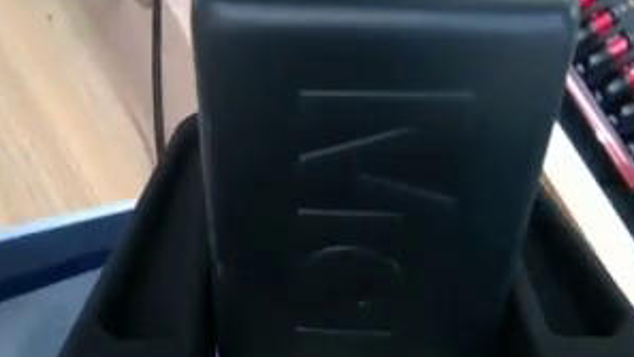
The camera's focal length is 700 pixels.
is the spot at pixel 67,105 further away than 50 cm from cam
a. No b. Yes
a. No
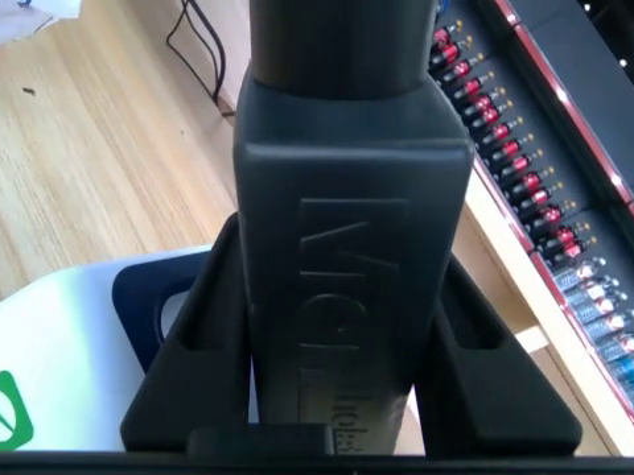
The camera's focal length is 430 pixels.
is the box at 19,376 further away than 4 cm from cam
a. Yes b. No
a. Yes
